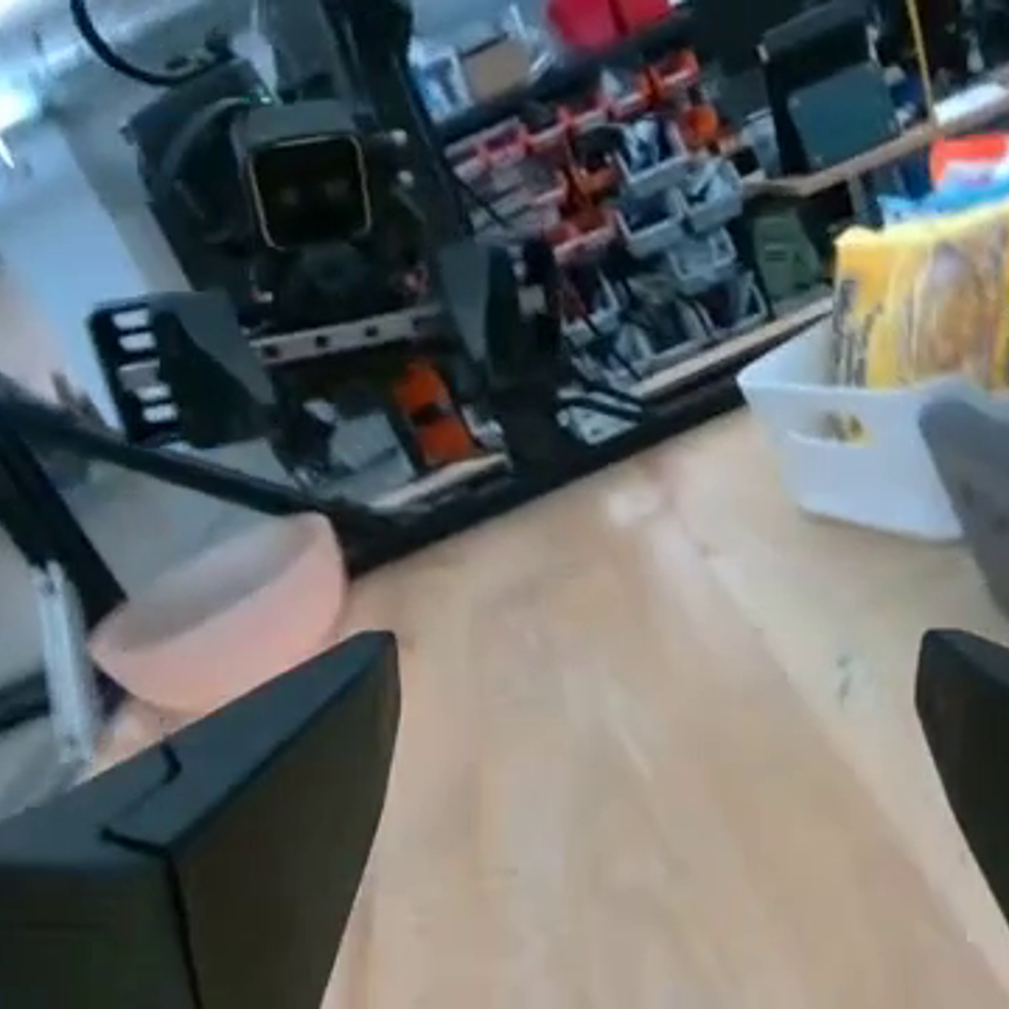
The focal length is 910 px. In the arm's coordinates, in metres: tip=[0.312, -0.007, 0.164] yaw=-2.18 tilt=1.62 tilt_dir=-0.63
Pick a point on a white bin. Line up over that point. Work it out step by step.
White bin: at (859, 480)
Spot straight below the gripper: below the image
Offset right in the image ~ 0.088 m
Offset up in the image ~ 0.325 m
Image right, in the arm's axes = (cos(yaw), sin(yaw)) = (cos(-2.18), sin(-2.18)) = (-0.572, -0.820)
Image up, in the arm's axes = (-sin(yaw), cos(yaw)) = (0.820, -0.572)
Move = offset right * image right + offset up * image up = 0.088 * (-0.572, -0.820) + 0.325 * (0.820, -0.572) = (0.216, -0.258) m
Target = tip + move = (0.312, -0.007) + (0.216, -0.258) = (0.528, -0.265) m
Length of the move = sqrt(0.216**2 + (-0.258)**2) = 0.336 m
Lined up already (within 0.02 m)? 0.336 >= 0.02, so no
